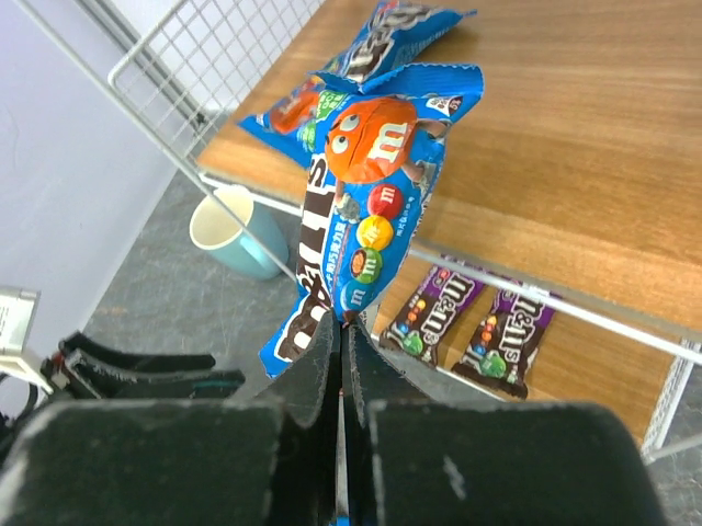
Q1. In this picture, how far from the camera is the blue candy bag at x=368, y=208 (centimetres)?
A1. 12.2 centimetres

Q2. What's the range from the camera to pixel x=166, y=382 (centimetres)?
A2. 30.3 centimetres

Q3. What is the distance between pixel x=556, y=71 and the blue candy bag at x=368, y=208, measured point to point (centimetres)?
A3. 13.9 centimetres

Q4. Compute the depth of pixel x=375, y=39 in camera coordinates. (Unit: centimetres)
A4. 22.0 centimetres

Q5. Which one is more distant from the lens: pixel x=150, y=282 or pixel x=556, y=71?
A5. Pixel x=150, y=282

Q6. State how much farther from the camera pixel x=151, y=112 is than pixel x=236, y=196. (Unit: centimetres)
A6. 28.3 centimetres

Q7. Does pixel x=577, y=192 lie beyond 39 centimetres of the camera? (yes/no)
A7. No

Q8. For the log: distance between pixel x=236, y=196 and pixel x=375, y=39 (centimetres)?
A8. 28.5 centimetres

